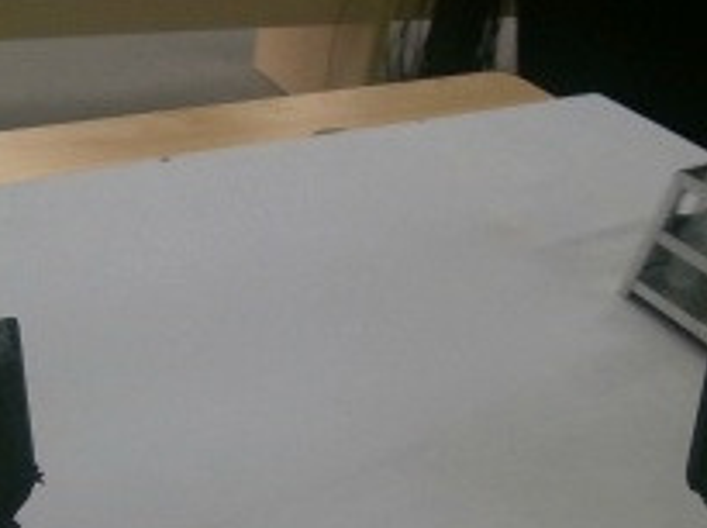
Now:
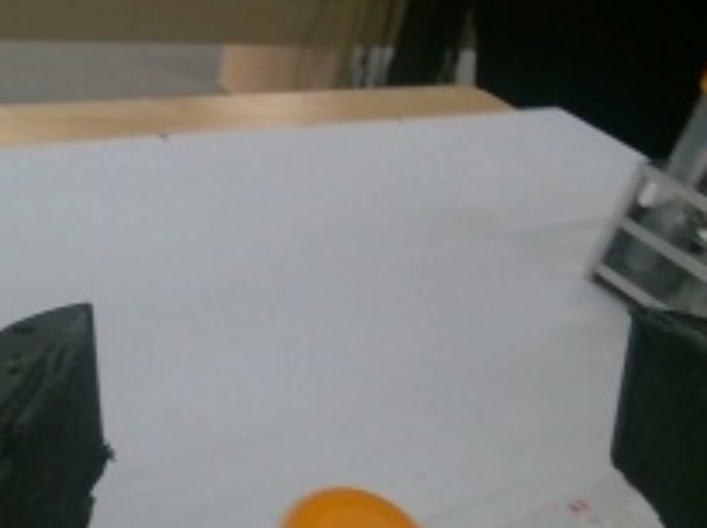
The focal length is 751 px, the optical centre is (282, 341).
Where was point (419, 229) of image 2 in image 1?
[437, 249]
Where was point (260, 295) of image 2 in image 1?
[260, 338]
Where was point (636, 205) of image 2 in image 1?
[674, 216]
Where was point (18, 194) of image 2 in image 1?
[10, 237]
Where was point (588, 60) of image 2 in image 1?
[635, 26]
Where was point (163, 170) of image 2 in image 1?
[164, 198]
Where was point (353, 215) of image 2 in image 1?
[365, 237]
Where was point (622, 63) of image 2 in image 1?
[672, 28]
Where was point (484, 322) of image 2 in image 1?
[505, 356]
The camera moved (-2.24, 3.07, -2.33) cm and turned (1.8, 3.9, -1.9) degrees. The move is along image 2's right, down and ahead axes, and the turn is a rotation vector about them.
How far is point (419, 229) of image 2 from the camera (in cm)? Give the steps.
Match in image 1: (437, 249)
Lens distortion: small
Corrected for the turn = (437, 249) rotated by (-1.8, -3.9, 1.9) degrees = (386, 278)
Shift in y = 278 − 229 = 49 px
Pixels from centre = 278 − 341 = -63 px
Depth = (focal length × move down − pixels from centre × move ahead) ÷ shift = (751 × 3.07 − (-63) × (-2.33)) ÷ 49 = (2305.57 − 146.79) ÷ 49 = 2158.78 ÷ 49 = 44.1 cm
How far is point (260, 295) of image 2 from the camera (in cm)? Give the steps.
Match in image 1: (260, 338)
Lens distortion: small
Corrected for the turn = (260, 338) rotated by (-1.8, -3.9, 1.9) degrees = (208, 360)
Shift in y = 360 − 295 = 65 px
Pixels from centre = 360 − 341 = 19 px
Depth = (focal length × move down − pixels from centre × move ahead) ÷ shift = (751 × 3.07 − 19 × (-2.33)) ÷ 65 = (2305.57 − (-44.27)) ÷ 65 = 2349.84 ÷ 65 = 36.2 cm
